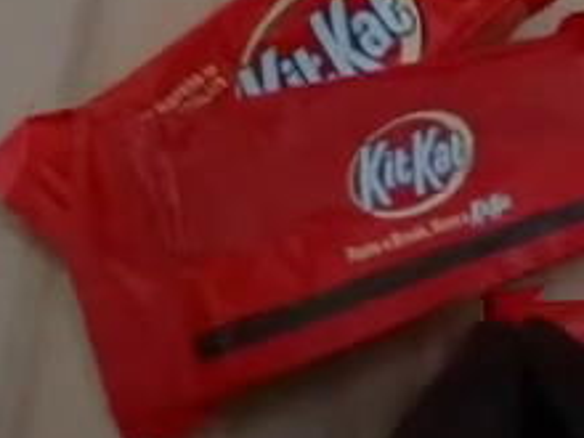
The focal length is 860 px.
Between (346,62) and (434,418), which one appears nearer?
(434,418)

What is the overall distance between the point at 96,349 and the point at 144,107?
0.032m

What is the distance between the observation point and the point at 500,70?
0.117m

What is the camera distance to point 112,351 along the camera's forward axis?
4.06 inches

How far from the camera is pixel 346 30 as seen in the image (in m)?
0.124

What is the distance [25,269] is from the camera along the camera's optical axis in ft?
0.368

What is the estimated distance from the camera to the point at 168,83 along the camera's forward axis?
0.118 m

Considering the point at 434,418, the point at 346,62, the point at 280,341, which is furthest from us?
the point at 346,62

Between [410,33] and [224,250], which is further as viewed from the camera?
[410,33]

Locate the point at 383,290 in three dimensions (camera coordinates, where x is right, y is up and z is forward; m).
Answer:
(0.011, -0.009, 0.104)

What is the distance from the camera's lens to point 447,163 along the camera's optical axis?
110mm

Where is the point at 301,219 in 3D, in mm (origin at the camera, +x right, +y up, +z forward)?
(1, 0, 104)

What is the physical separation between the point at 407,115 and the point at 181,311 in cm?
3.8

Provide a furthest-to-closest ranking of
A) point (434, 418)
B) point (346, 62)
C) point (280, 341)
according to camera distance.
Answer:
1. point (346, 62)
2. point (280, 341)
3. point (434, 418)

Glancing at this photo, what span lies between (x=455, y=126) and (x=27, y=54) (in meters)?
0.060

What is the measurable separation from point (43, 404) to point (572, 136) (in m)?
0.076

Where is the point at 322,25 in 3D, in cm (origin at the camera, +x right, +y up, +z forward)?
(0.5, 2.8, 12.3)

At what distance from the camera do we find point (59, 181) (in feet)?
0.360

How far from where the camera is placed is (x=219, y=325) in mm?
101

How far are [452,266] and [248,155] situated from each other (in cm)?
2.9

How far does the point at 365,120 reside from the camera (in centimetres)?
11.0

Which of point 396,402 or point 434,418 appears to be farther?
point 396,402
